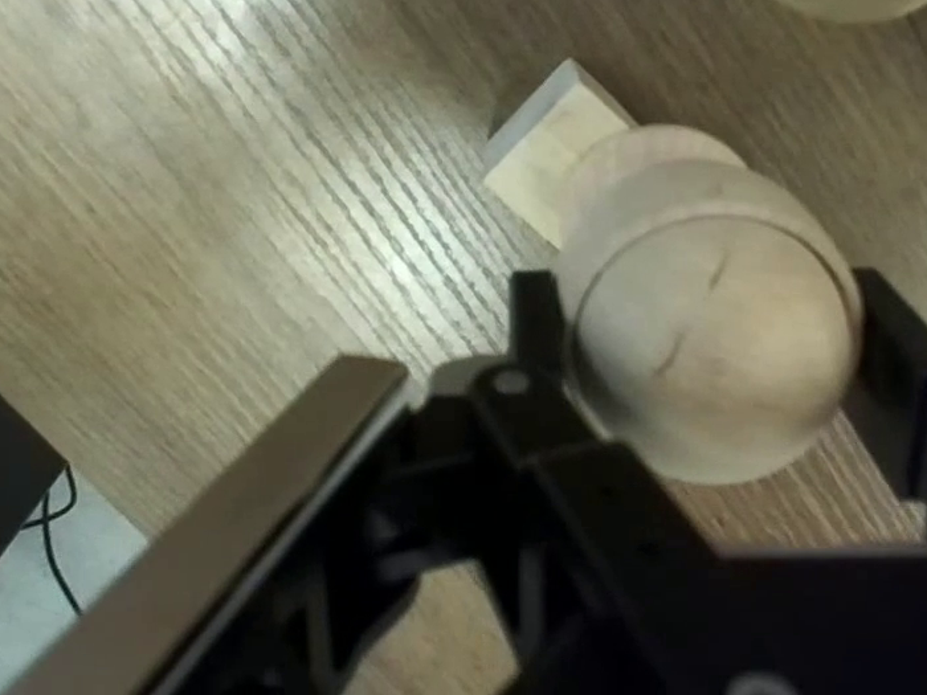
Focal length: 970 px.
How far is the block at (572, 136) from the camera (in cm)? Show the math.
Actual span: about 3.2 cm
Edges: (509, 208), (609, 94)
Span in the image = sqrt((609 - 509)^2 + (208 - 94)^2) = 152 px
Depth = focal length * actual span / span in the image = 970 * 3.2 / 152 = 20.4 cm
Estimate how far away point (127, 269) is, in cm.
24.0
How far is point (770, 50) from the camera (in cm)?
22.5
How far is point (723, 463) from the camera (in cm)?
14.9
